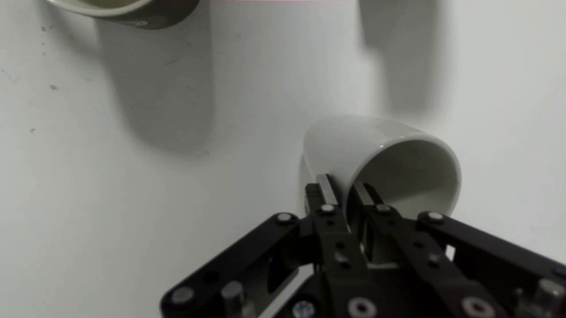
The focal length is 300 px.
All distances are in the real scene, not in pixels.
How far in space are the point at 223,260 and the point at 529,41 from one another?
0.312 metres

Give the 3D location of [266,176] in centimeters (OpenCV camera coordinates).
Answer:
(-1.0, 1.6, 27.3)

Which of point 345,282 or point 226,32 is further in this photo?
point 226,32

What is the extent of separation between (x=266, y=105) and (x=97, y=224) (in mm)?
185

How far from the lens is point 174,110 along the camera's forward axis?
24.7 centimetres

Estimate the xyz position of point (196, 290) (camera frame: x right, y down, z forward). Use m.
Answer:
(-0.023, 0.037, 0.084)

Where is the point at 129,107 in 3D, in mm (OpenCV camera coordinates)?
(-119, -41, 242)

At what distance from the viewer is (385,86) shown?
0.846ft

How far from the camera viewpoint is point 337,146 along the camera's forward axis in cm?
18.3

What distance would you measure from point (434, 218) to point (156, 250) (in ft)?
0.824

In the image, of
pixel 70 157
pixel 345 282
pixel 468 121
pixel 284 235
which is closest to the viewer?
pixel 345 282

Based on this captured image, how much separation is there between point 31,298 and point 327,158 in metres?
0.314

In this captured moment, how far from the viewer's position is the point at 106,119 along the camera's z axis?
0.798 feet

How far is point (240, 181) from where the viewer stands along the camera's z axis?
272mm

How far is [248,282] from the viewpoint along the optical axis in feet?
0.310

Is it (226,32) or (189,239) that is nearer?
(226,32)

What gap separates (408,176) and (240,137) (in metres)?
0.135

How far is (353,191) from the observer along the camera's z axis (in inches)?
6.01

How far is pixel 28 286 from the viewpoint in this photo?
0.933ft

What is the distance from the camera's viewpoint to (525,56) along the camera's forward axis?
10.30 inches

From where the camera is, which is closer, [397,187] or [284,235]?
[284,235]

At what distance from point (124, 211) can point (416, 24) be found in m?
0.295

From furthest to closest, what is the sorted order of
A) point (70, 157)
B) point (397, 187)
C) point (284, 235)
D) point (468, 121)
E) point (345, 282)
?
point (468, 121), point (70, 157), point (397, 187), point (284, 235), point (345, 282)
